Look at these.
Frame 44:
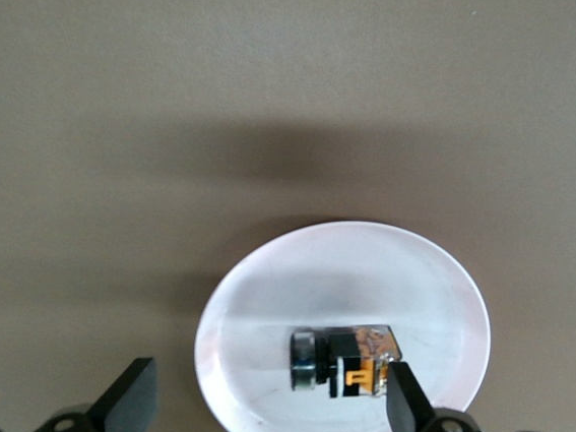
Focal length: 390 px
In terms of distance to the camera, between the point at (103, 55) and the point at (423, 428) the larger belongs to the point at (103, 55).
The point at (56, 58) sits 8 inches from the camera.
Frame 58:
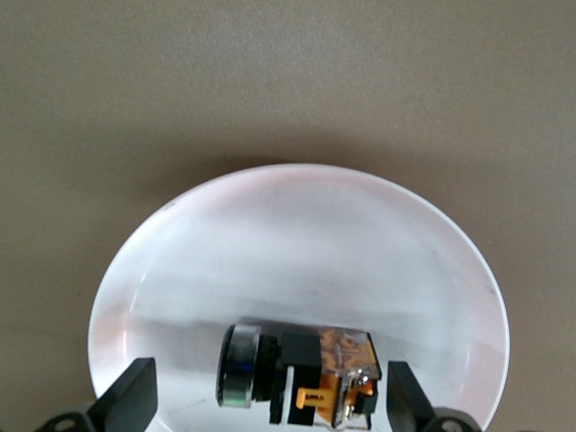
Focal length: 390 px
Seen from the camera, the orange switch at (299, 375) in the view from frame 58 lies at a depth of 6 inches.
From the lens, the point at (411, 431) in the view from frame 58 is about 4 inches away.
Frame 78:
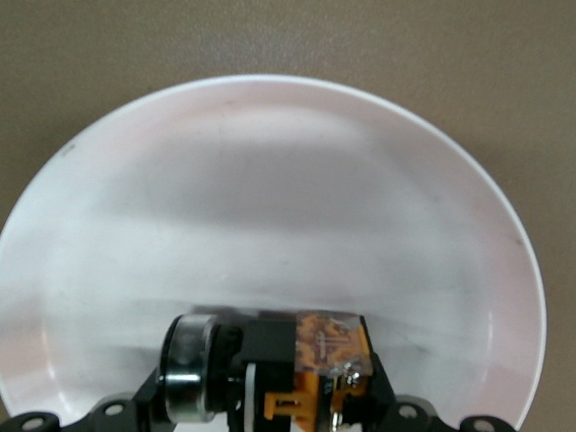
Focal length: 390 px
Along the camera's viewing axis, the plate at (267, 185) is 5 inches out.
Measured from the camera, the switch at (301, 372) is 4 inches away.
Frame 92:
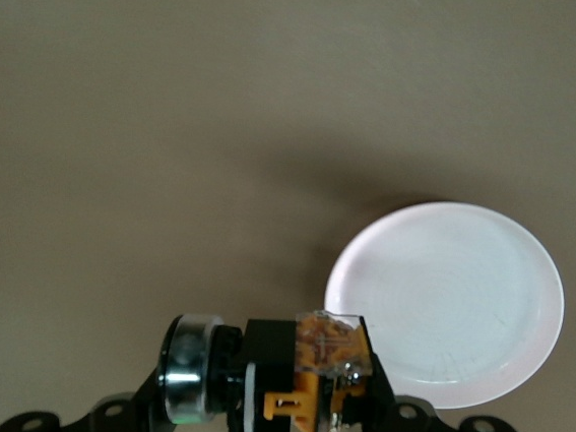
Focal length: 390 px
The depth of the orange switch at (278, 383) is 4 inches.
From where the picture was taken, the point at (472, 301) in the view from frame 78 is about 5 inches away.
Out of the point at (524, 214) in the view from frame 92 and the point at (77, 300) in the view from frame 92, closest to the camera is the point at (524, 214) in the view from frame 92.
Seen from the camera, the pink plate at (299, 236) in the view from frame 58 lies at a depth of 7 inches.
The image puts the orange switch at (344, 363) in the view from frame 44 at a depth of 9 inches.
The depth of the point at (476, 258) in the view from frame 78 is 5 inches.
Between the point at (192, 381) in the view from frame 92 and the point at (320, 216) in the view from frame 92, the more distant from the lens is the point at (320, 216) in the view from frame 92.
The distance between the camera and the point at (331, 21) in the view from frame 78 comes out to 5 inches.
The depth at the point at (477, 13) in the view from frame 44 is 8 inches.
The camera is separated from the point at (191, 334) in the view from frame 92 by 5 inches.
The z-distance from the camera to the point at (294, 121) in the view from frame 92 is 12 inches.
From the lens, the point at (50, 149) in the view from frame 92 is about 14 inches away.
